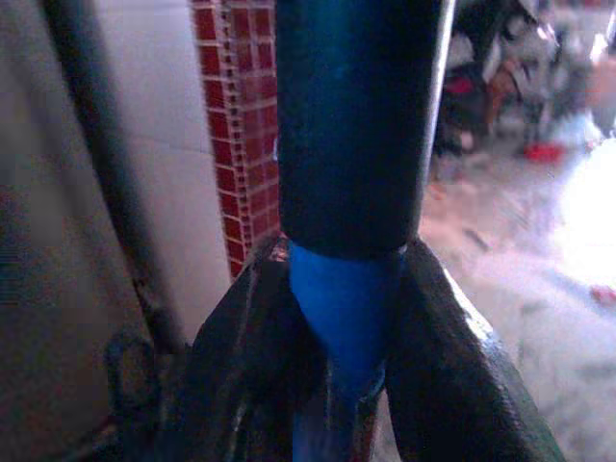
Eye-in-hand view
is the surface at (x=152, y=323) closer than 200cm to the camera yes
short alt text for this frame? Black and blue pole close up, cluttered floor behind
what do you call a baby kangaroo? A joey
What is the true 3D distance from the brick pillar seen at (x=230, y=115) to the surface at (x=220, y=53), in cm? 9.4cm
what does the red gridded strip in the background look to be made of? It looks like small tiles with pale grout lines.
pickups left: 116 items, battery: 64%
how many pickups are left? There are 116 items left to pick up.
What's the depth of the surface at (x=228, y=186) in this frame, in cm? 70.0cm
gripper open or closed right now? It looks closed around the thing in the middle.
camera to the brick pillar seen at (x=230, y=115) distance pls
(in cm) 63.1cm
